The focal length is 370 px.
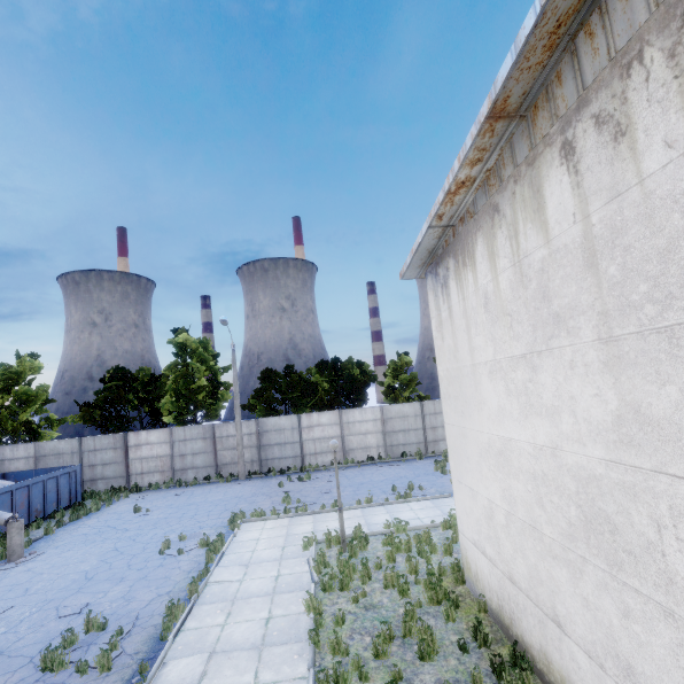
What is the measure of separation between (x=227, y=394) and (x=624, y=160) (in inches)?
1162

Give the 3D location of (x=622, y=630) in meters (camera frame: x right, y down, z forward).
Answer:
(3.19, 3.30, 4.11)

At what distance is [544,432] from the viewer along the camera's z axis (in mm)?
5270

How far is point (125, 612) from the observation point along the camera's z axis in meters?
9.19

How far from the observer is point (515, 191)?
18.1 feet

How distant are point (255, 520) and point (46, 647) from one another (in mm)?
8303

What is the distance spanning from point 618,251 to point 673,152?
0.93m

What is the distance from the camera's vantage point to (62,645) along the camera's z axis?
745 centimetres

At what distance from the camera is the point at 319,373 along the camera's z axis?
31.4 metres

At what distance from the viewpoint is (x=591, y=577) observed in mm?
4539

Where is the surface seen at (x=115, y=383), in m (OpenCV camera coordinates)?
(-17.69, 3.32, 28.50)

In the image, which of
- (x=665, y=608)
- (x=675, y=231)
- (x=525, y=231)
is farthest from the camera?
(x=525, y=231)

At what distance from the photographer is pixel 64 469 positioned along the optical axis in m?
20.2

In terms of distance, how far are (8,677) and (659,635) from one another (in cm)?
1121

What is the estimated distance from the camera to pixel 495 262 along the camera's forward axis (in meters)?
6.27

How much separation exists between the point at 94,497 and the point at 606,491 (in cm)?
2672

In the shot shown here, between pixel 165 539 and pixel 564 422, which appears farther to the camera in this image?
pixel 165 539

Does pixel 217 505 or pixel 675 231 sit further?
pixel 217 505

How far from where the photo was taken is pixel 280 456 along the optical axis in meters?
25.0

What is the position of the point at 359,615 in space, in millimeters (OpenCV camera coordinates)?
(396, 6168, 8096)

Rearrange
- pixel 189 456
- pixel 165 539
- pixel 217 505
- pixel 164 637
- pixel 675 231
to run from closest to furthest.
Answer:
1. pixel 675 231
2. pixel 164 637
3. pixel 165 539
4. pixel 217 505
5. pixel 189 456

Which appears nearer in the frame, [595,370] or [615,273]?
[615,273]

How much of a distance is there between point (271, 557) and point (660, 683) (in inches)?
403
